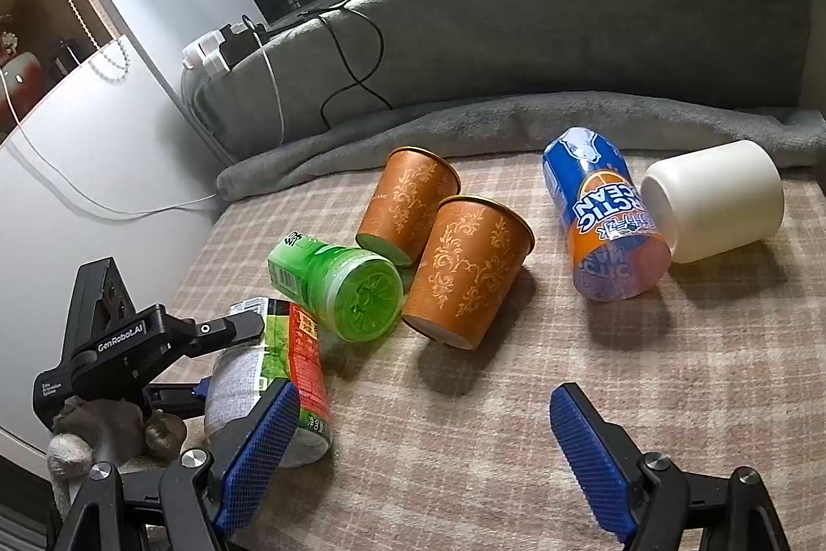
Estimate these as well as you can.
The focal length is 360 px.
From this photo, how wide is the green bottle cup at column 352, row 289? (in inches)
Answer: My estimate is 2.2 in.
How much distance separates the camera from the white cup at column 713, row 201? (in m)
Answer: The white cup at column 713, row 201 sits about 0.163 m away.
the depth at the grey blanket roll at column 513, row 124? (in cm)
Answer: Its depth is about 32.6 cm.
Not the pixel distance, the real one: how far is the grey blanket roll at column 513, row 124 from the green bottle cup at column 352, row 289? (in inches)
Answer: 9.0 in or so.
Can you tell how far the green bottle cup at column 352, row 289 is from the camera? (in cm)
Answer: It's roughly 24.1 cm from the lens.
